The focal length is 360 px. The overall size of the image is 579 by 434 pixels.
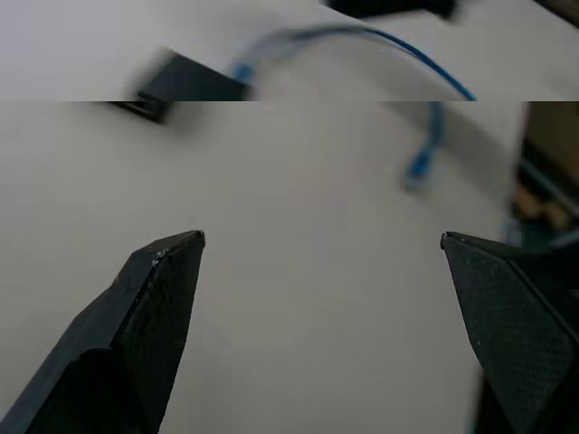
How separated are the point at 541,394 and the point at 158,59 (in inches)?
9.07

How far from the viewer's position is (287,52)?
0.262m

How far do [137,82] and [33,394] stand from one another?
180 mm

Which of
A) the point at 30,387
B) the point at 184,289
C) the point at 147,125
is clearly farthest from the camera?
the point at 147,125

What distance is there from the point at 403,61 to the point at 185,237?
11.55 inches

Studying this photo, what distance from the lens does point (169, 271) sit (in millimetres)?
75

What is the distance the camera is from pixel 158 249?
78 mm

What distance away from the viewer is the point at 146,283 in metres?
0.065

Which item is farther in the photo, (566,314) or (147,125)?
(147,125)

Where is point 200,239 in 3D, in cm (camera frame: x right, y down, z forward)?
(-2.5, 0.6, 10.1)

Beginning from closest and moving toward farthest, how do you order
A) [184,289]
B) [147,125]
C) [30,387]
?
[30,387]
[184,289]
[147,125]

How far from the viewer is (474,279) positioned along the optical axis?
0.084 m

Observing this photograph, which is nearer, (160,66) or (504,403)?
(504,403)

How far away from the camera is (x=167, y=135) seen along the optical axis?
7.54 inches

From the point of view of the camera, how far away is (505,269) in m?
0.071

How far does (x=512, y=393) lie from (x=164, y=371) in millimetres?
68

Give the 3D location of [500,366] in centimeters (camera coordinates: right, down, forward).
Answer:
(4.3, 3.1, 7.2)

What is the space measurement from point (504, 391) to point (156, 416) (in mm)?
69

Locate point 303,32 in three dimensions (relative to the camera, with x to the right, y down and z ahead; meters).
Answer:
(0.011, -0.147, 0.280)

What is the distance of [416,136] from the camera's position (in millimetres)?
264

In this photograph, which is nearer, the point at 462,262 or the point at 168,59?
the point at 462,262

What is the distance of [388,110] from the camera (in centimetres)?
27.0

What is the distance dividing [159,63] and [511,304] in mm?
204
